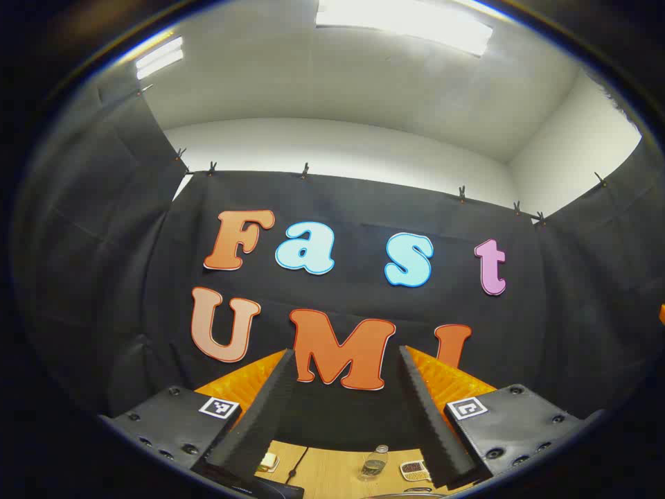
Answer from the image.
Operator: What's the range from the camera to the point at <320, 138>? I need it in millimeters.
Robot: 1680
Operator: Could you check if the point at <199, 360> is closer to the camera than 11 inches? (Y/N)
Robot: N
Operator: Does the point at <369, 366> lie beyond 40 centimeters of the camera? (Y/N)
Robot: Y
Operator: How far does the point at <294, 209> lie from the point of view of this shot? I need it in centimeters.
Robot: 86.0
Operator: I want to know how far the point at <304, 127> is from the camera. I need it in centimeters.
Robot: 171.4
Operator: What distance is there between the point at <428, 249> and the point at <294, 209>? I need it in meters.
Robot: 0.553
